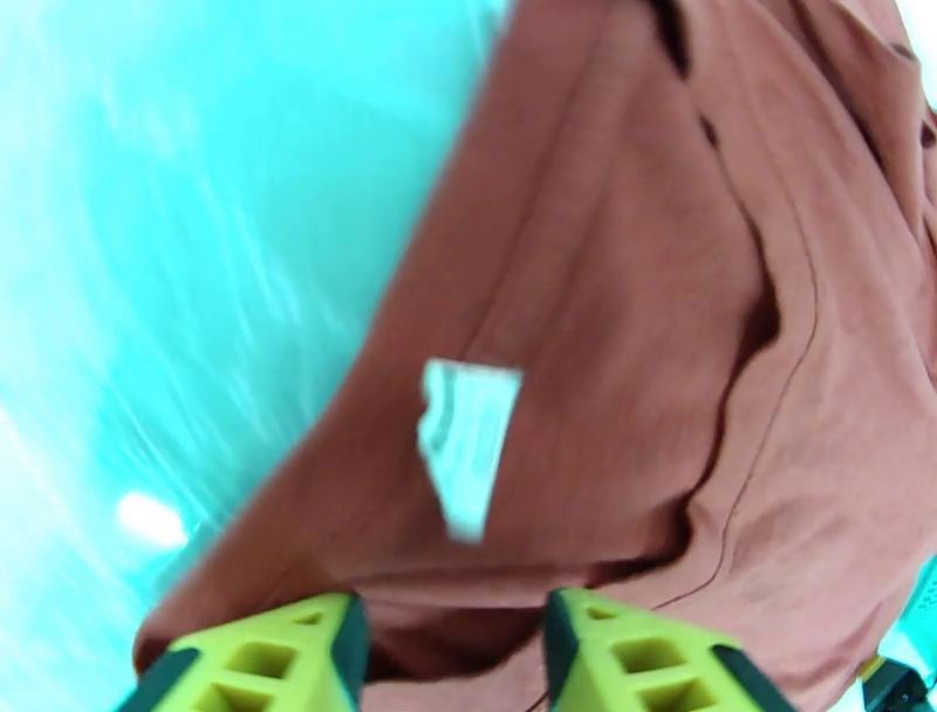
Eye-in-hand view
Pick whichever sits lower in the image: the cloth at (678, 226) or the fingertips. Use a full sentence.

The fingertips are lower in the image.

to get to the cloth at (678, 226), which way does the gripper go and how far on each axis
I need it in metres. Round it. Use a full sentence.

Relative to the gripper's fingertips, the cloth at (678, 226) is positioned 0.04 m right, 0.07 m up and 0.03 m forward.

